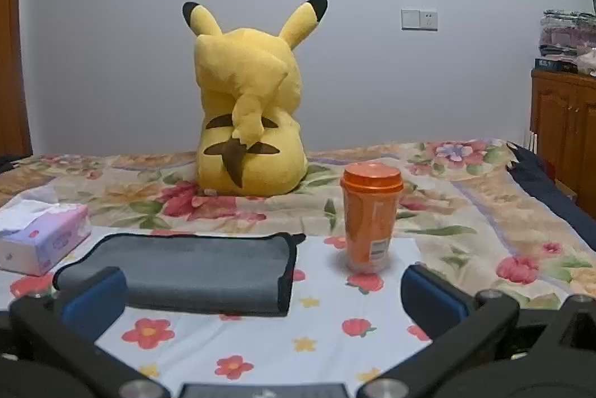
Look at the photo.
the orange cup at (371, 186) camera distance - 49.8 cm
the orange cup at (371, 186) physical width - 6.6 cm
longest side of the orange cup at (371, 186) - 14.6 cm
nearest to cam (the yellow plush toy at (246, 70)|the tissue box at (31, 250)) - the tissue box
